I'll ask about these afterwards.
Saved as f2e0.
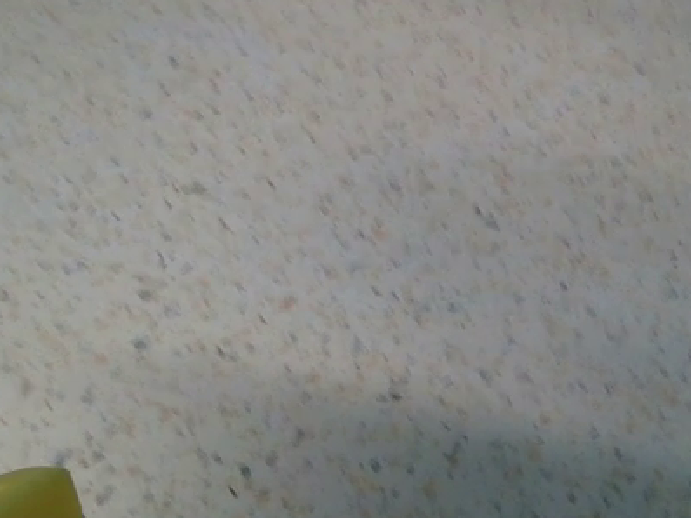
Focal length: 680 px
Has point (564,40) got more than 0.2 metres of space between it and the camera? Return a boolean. True
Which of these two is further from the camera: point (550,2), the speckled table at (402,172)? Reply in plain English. Point (550,2), by depth.
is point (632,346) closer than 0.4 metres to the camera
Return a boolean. True
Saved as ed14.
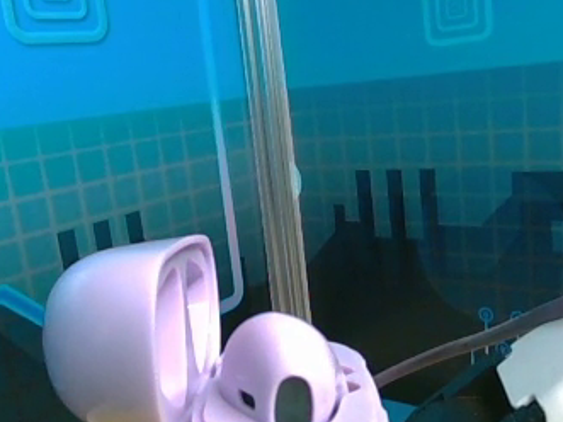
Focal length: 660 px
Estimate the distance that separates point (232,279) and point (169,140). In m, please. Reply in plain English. approx 0.200 metres
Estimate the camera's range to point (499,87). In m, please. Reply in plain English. I'd estimate 0.694 metres.
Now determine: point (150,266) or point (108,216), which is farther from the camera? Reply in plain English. The farther one is point (108,216).
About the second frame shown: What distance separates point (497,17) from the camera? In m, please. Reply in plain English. The depth is 0.680 metres.
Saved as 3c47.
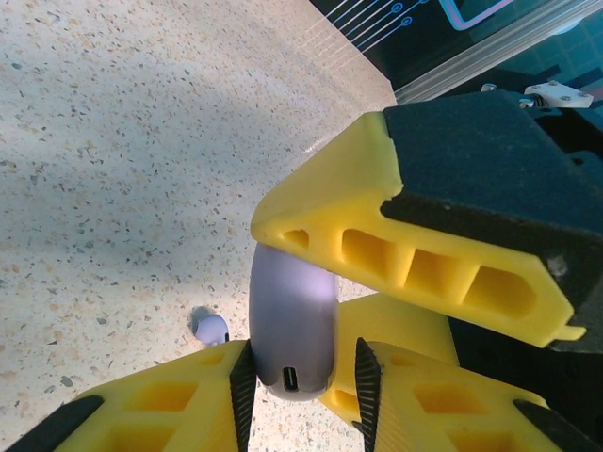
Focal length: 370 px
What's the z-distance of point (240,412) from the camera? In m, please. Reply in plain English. 0.076 metres or so.
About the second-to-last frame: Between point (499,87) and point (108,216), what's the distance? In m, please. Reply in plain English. About 0.432 metres, straight-line.
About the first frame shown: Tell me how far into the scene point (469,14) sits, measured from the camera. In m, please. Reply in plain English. Depth: 0.295 metres.
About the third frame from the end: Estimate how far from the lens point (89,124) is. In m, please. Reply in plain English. Maybe 0.262 metres.
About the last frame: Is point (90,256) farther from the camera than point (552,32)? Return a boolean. False
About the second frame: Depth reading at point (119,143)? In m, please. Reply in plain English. 0.707 metres from the camera.
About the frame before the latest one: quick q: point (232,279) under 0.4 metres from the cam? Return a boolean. False
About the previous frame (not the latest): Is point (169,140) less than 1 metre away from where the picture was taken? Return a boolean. True
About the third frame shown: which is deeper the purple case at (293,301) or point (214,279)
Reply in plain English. Point (214,279) is farther.
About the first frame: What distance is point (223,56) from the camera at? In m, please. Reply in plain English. It's about 0.284 metres away.
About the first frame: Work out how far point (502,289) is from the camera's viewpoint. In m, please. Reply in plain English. It's about 0.205 metres away.
